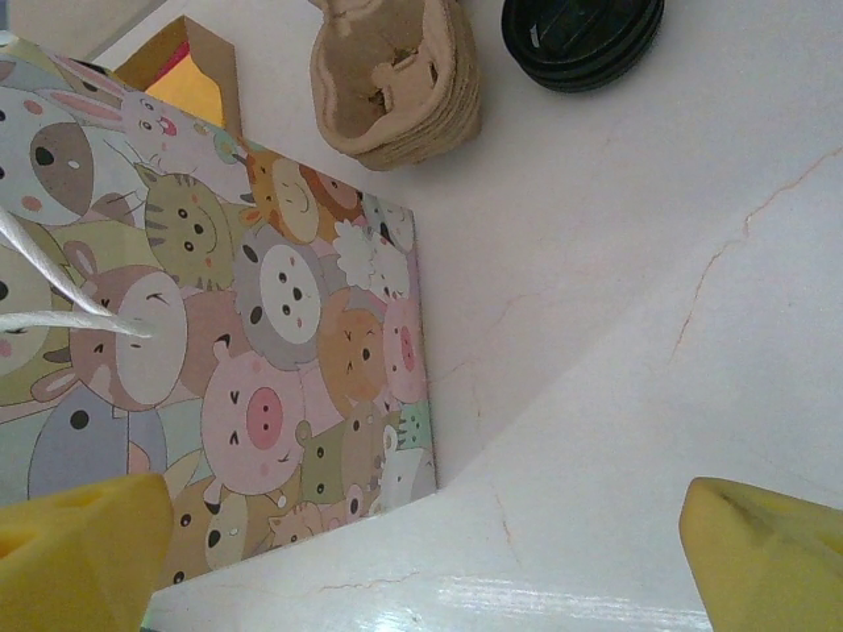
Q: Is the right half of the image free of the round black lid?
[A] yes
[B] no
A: B
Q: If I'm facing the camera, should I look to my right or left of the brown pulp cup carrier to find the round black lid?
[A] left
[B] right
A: A
